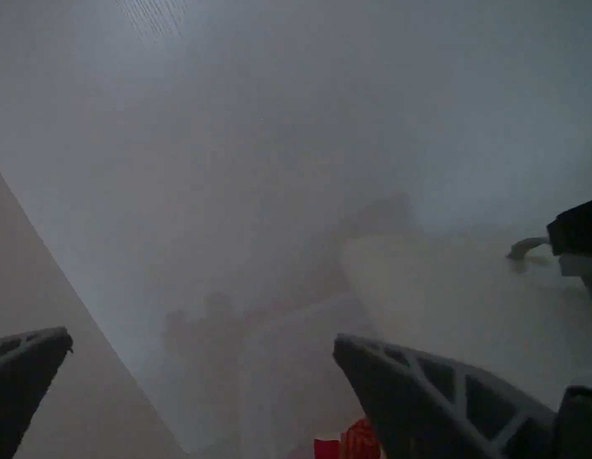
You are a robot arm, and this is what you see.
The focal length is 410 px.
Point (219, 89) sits 50 centimetres from the camera.
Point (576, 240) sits 22 centimetres from the camera.
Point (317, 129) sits 55 centimetres from the camera.
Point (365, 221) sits 62 centimetres from the camera.
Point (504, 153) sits 65 centimetres from the camera.
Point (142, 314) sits 55 centimetres from the camera.
